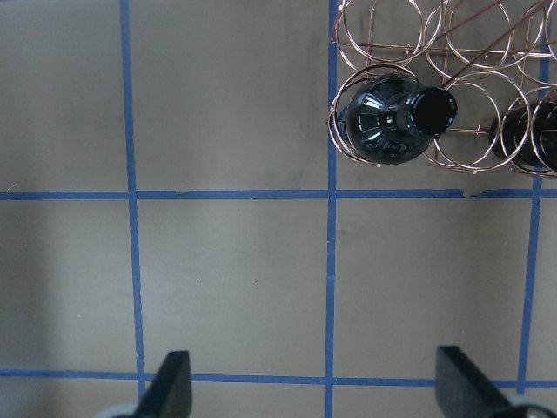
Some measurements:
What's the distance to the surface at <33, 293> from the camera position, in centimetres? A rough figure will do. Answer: 53
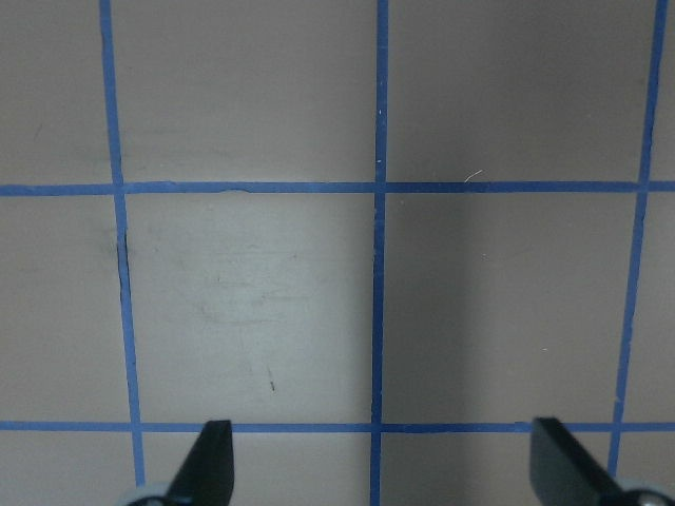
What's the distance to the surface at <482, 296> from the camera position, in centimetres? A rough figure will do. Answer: 47
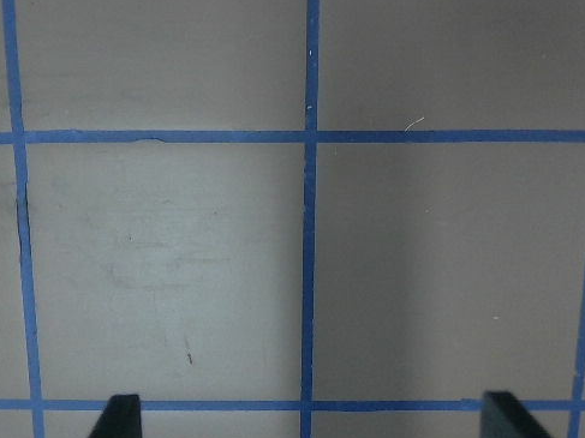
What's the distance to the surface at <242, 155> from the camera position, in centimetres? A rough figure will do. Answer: 46
